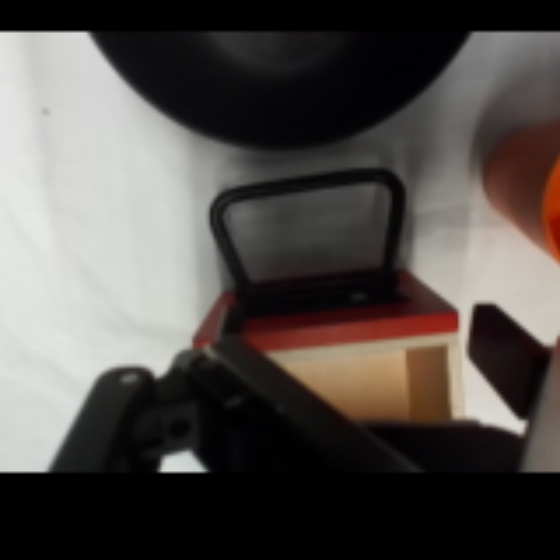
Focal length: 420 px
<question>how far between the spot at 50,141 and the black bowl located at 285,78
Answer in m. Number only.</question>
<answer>0.142</answer>
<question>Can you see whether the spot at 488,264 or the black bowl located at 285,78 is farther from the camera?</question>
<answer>spot at 488,264</answer>
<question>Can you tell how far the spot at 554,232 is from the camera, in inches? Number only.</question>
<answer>9.4</answer>
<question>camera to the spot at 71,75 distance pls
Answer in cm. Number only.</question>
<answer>23.2</answer>
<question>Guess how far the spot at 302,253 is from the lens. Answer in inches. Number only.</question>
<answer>10.4</answer>
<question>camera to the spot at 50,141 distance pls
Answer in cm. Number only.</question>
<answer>24.4</answer>
